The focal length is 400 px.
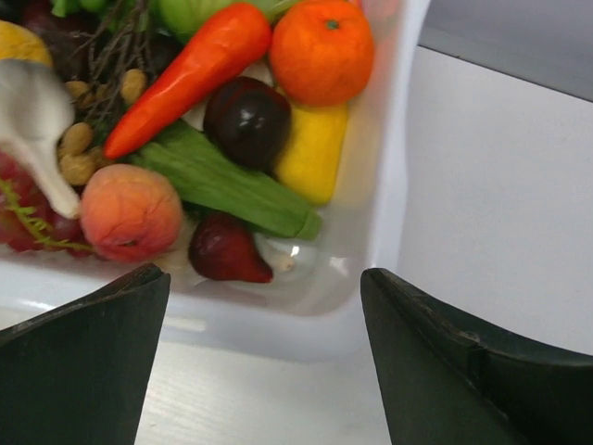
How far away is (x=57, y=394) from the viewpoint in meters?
0.070

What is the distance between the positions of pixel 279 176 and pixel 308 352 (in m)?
0.148

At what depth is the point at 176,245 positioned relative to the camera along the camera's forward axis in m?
0.283

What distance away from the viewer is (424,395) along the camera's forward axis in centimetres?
9.1

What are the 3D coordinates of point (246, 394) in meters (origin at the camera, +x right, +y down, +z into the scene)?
(-0.042, 0.144, 0.332)

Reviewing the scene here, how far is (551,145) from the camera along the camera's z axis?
39.0 cm

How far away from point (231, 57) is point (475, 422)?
0.259 metres

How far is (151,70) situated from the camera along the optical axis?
285mm

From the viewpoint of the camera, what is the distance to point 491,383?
65 mm

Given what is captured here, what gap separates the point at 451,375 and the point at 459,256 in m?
0.308

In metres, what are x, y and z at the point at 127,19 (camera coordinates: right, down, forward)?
(-0.120, -0.144, 0.273)

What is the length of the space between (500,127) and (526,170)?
0.152 ft

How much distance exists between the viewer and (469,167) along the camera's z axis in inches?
14.89

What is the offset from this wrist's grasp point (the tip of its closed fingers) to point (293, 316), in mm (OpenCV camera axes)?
(11, 29, 51)

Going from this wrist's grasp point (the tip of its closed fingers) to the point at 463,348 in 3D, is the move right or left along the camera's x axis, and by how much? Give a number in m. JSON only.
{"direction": "right", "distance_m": 0.043}

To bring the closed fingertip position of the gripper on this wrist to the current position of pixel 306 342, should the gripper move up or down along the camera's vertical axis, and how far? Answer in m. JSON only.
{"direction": "down", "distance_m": 0.042}

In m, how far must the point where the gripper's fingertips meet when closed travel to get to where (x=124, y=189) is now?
0.130

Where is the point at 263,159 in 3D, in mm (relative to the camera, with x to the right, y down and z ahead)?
(-24, -45, 284)

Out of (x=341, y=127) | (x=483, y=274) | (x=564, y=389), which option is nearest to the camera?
(x=564, y=389)

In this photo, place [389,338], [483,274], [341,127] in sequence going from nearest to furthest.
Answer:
1. [389,338]
2. [341,127]
3. [483,274]

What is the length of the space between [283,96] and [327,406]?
0.252 m

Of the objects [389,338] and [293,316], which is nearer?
[389,338]

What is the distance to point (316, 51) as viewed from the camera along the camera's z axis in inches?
10.24

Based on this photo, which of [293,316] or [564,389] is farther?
[293,316]

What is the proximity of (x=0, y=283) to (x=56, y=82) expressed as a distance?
0.137m

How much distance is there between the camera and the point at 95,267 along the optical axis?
0.245 m
